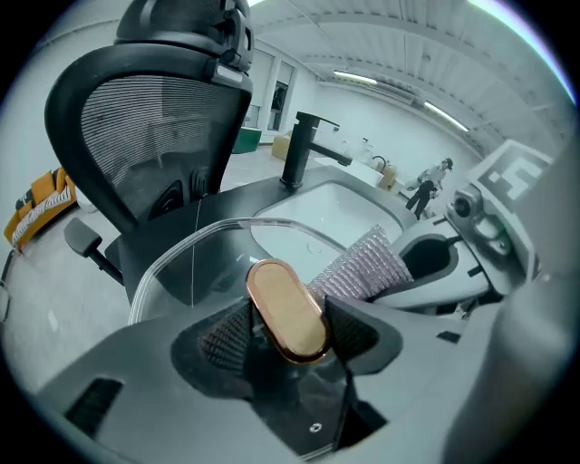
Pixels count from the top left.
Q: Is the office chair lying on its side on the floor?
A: No, it's upright
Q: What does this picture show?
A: A fisheye view from a gripper holding a gold-coloured oval object near a dark table with a sink and black faucet, with a mesh office chair behind it and a person in the background of a bright room.
Q: What's the depth of point (249, 260) in this frame, in millimeters? Tell me briefly.
A: 177mm from the camera.
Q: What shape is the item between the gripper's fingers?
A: A long oval with rounded ends
Q: From the camera, how far is the point at pixel (361, 265), in millimeters? Tell me briefly.
A: 106mm.
